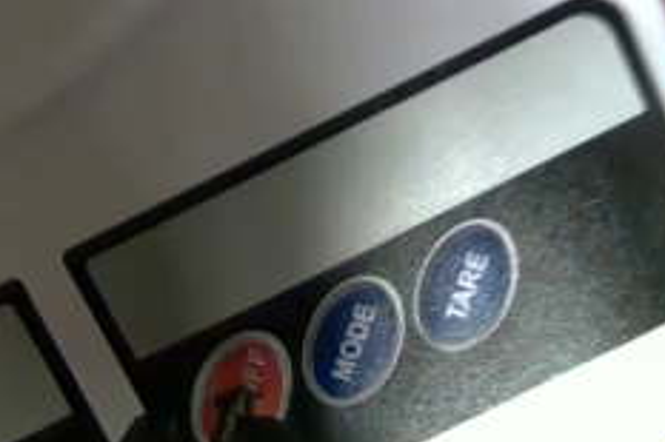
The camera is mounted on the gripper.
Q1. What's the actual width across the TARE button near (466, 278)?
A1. Best guess: 0.011 m.

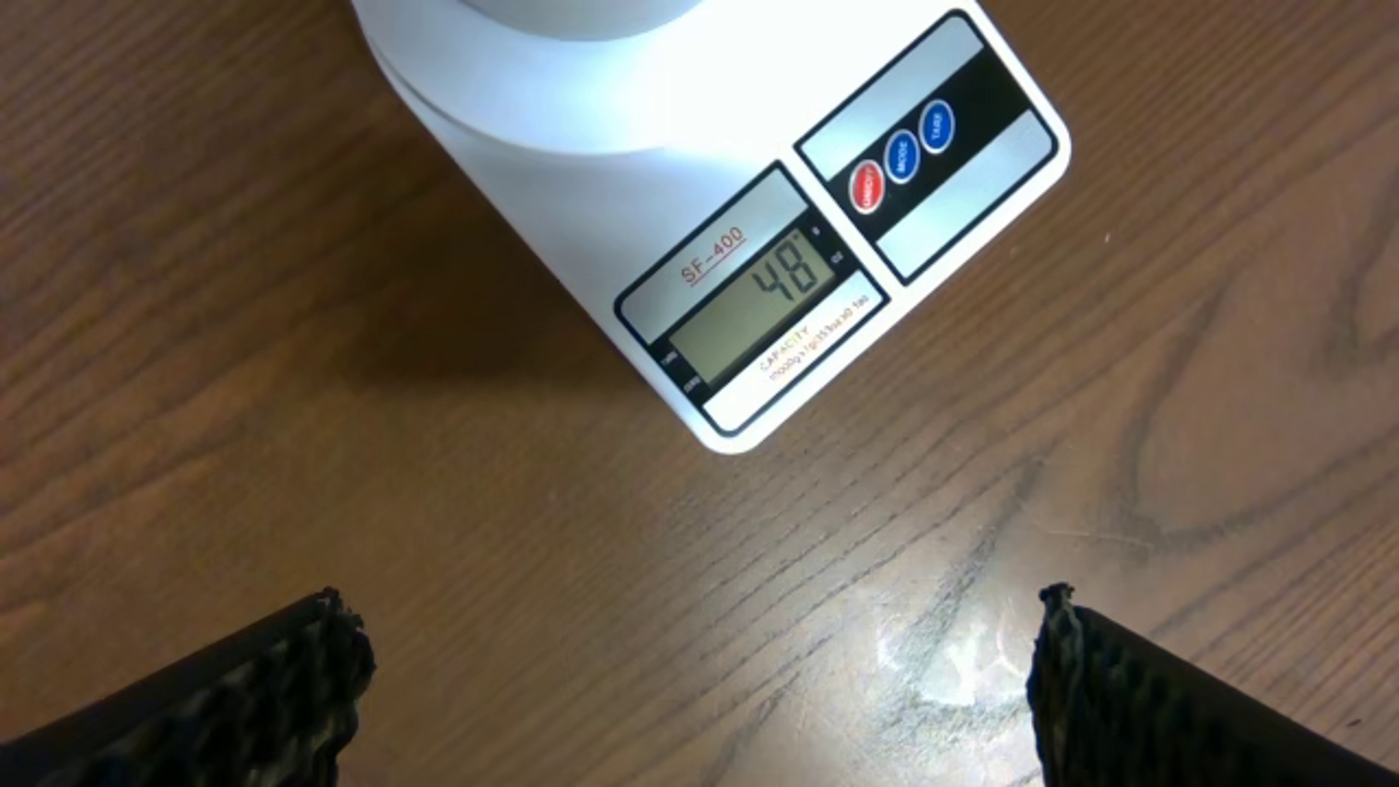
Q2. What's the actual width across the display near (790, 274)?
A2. Best guess: 0.019 m.

